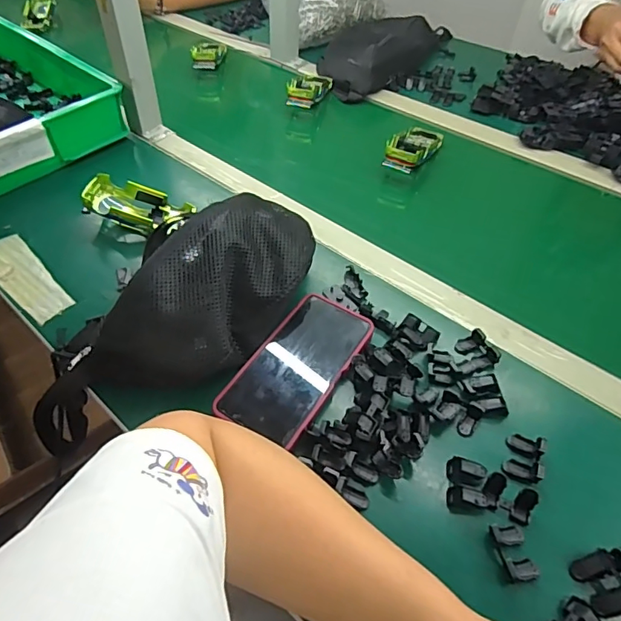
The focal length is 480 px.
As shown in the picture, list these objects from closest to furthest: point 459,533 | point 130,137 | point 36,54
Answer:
point 459,533 → point 130,137 → point 36,54

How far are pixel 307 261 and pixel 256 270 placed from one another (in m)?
0.058

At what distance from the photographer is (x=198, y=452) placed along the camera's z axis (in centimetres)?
30.4

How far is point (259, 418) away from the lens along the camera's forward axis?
42.0 centimetres

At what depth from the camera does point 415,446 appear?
41.0 cm

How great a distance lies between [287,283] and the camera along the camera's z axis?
46.9 cm

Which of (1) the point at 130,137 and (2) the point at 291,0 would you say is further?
(2) the point at 291,0

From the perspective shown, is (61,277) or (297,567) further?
(61,277)

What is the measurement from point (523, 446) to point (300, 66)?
2.537ft

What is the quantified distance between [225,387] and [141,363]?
7.8 centimetres

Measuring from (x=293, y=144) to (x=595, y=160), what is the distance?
1.612 feet

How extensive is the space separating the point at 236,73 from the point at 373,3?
1.236ft

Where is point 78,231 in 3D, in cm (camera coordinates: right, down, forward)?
(-29.6, -10.0, 58.9)

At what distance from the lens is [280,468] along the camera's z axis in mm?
337

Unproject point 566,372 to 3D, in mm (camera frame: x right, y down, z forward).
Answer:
(242, 57, 482)

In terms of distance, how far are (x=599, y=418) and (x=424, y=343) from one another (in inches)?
6.21

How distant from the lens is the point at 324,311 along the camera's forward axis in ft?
1.622

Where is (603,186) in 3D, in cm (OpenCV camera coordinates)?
(39.9, -17.1, 67.9)

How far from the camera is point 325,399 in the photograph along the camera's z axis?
0.434 m

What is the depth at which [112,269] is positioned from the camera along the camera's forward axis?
21.50 inches

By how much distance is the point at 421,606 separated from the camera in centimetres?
29.5

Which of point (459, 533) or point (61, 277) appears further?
point (61, 277)

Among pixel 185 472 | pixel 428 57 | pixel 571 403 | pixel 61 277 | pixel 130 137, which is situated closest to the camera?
pixel 185 472
